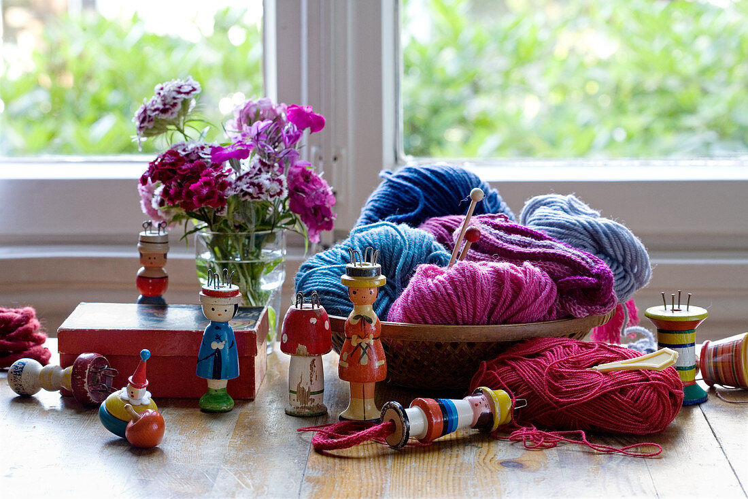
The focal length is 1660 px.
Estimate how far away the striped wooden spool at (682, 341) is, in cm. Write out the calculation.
Opposite edges: (686, 304), (685, 405)
Real size ≈ 7.5 cm
Apparent size = √((686 − 685)² + (405 − 304)²) = 101 px
Depth = focal length × real size / apparent size = 1660 × 7.5 / 101 = 123.3 cm
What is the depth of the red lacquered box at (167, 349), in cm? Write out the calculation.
Opposite edges: (57, 349), (266, 353)
Real size ≈ 15.7 cm
Apparent size = √((266 − 57)² + (353 − 349)²) = 209 px
Depth = focal length × real size / apparent size = 1660 × 15.7 / 209 = 124.7 cm
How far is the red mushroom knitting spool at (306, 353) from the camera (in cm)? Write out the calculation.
Opposite edges: (303, 292), (303, 416)
Real size ≈ 8.9 cm
Apparent size = 416 − 292 = 124 px
Depth = focal length × real size / apparent size = 1660 × 8.9 / 124 = 119.1 cm
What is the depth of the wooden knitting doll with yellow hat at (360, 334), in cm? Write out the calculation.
Opposite edges: (367, 248), (366, 421)
Real size ≈ 12.3 cm
Apparent size = √((367 − 366)² + (421 − 248)²) = 173 px
Depth = focal length × real size / apparent size = 1660 × 12.3 / 173 = 118.0 cm
